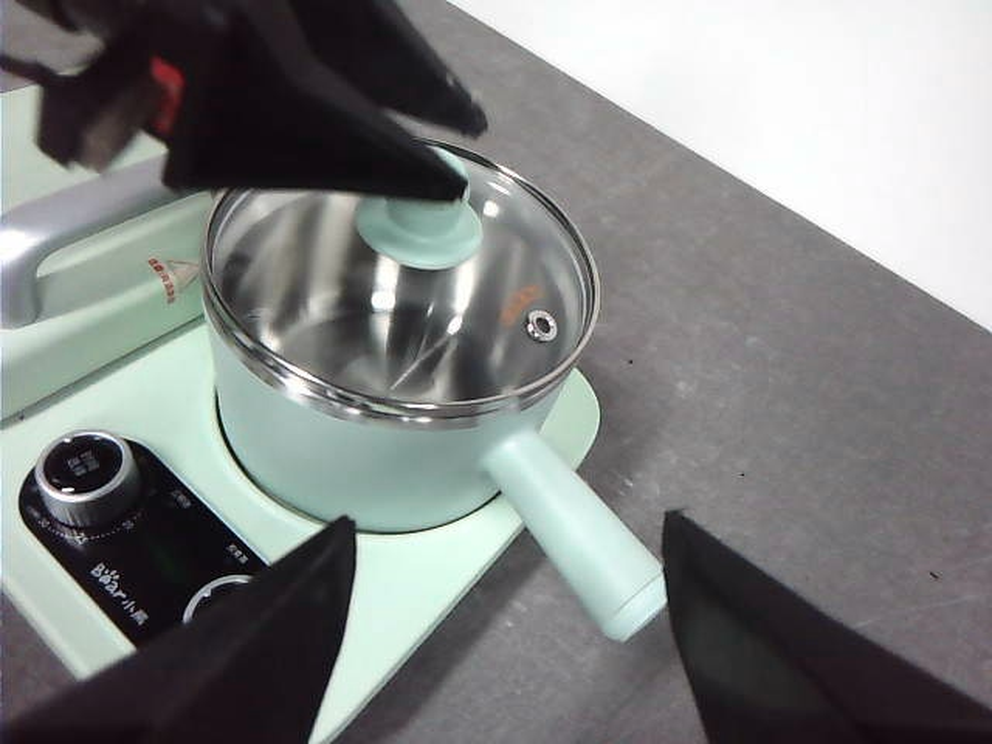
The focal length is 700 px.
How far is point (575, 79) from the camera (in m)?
0.733
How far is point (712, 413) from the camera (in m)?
0.472
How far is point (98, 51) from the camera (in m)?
0.192
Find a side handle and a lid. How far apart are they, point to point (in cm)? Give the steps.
Side handle: pixel (614, 574), depth ≈ 24.1 cm
Lid: pixel (431, 337), depth ≈ 26.9 cm
Offset in the image plane ≈ 10.6 cm
Depth offset = 26.9 - 24.1 = 2.8 cm
Distance = sqrt(offset in the image plane^2 + depth offset^2) = sqrt(10.6^2 + 2.8^2) = 11.0 cm
